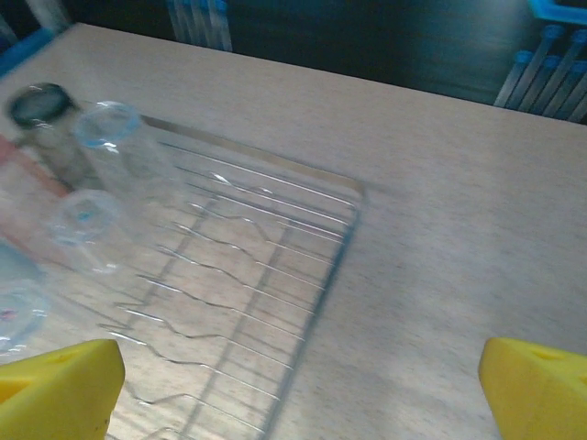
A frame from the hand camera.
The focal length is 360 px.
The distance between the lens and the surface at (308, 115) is 58.8 centimeters.
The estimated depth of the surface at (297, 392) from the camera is 35.6 centimeters.
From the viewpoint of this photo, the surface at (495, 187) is 49.3 centimeters away.
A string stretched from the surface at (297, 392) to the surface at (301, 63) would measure 55.6 centimeters.
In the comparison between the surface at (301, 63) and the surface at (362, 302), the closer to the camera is the surface at (362, 302).
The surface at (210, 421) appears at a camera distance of 34.4 centimeters.
